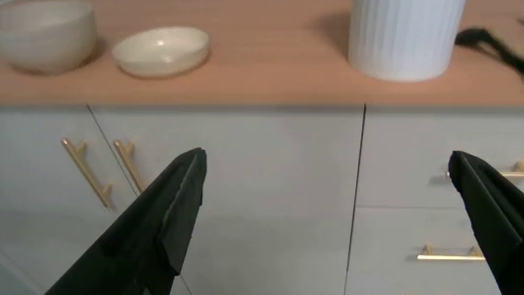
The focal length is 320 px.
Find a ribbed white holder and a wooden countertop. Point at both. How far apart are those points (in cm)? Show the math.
Ribbed white holder: pixel (405, 29), depth ≈ 36.1 cm
Wooden countertop: pixel (278, 83), depth ≈ 41.5 cm
Gap in the image plane ≈ 15.5 cm
Depth gap = 41.5 − 36.1 = 5.4 cm
Distance = √(gap in the image plane² + depth gap²) = √(15.5² + 5.4²) = 16.4 cm
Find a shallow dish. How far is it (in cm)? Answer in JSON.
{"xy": [161, 49], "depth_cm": 49.9}
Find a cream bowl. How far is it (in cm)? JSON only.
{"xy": [42, 31], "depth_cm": 39.8}
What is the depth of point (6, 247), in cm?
77.2
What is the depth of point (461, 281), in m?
0.751
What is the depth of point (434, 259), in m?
0.647
